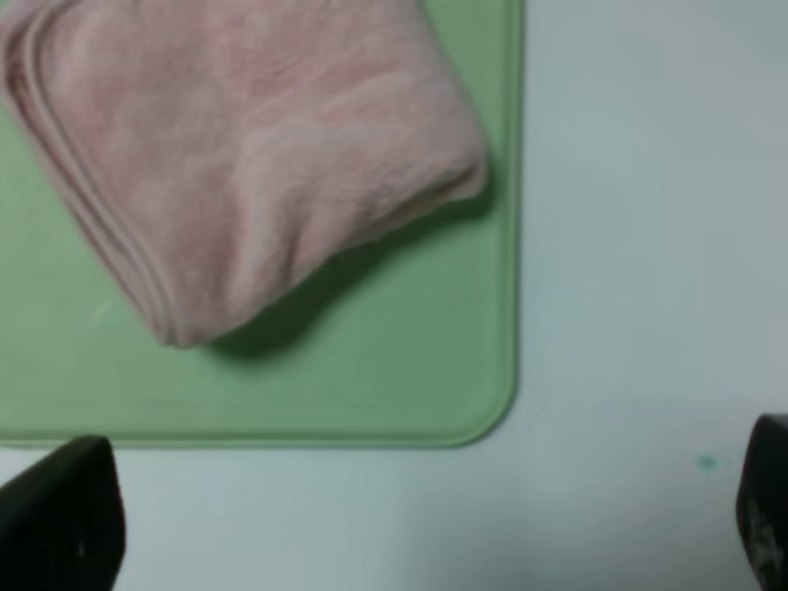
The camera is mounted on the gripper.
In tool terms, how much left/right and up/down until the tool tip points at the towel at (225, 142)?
left by 7.7 cm, up by 1.2 cm
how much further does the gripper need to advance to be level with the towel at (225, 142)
~22.3 cm
